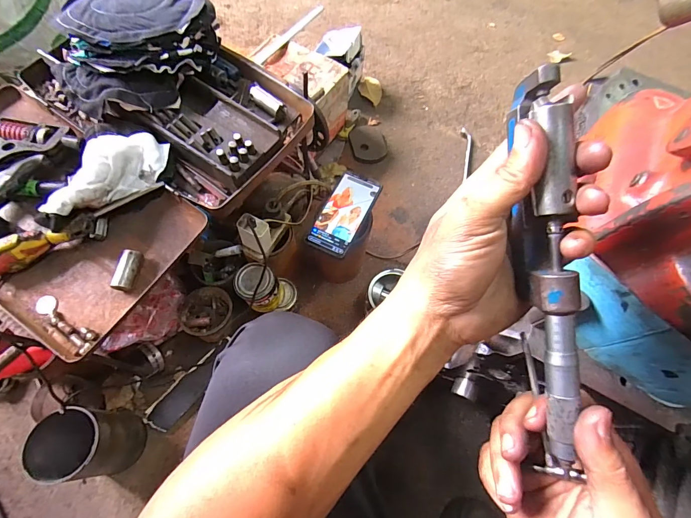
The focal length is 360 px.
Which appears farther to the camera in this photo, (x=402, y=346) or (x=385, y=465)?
(x=385, y=465)

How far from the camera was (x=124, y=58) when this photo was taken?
430 mm

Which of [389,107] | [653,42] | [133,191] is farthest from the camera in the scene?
[653,42]

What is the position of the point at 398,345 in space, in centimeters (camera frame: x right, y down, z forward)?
(3.2, 5.2, 21.7)

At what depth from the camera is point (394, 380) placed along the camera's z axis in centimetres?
21.8

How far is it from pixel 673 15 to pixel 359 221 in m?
0.426

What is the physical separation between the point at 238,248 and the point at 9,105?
354mm

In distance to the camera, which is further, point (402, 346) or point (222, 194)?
point (222, 194)

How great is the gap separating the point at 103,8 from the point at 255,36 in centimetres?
75.6

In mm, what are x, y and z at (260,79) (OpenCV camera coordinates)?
(-121, -256, 512)

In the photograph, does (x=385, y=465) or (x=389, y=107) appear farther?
(x=389, y=107)

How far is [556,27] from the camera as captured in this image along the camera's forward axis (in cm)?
121.2

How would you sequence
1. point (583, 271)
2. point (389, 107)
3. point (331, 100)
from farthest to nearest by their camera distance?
point (389, 107) → point (331, 100) → point (583, 271)

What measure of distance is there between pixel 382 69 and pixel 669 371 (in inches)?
40.25

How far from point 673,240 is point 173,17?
568 mm

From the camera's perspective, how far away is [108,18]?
425 mm

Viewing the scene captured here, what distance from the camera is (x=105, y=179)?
0.395 m

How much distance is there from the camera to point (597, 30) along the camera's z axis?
118.6 centimetres

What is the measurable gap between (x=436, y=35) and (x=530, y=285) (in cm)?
121.8

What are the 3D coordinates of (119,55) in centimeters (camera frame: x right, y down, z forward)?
(-27.3, -24.6, 43.2)

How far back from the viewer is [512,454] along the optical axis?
21.4 cm

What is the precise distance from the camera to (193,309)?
68.6 centimetres

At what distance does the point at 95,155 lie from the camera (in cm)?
40.6
